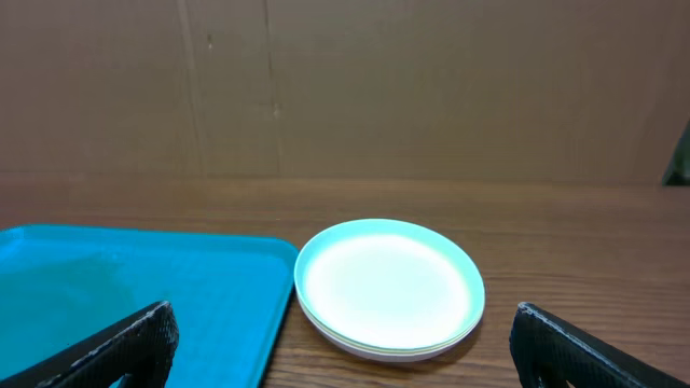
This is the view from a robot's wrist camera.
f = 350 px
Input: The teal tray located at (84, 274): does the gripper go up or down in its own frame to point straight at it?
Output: down
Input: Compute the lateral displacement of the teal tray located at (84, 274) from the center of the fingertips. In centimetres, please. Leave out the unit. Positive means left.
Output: +29.5
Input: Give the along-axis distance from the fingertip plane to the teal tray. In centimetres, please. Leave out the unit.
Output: 24.7
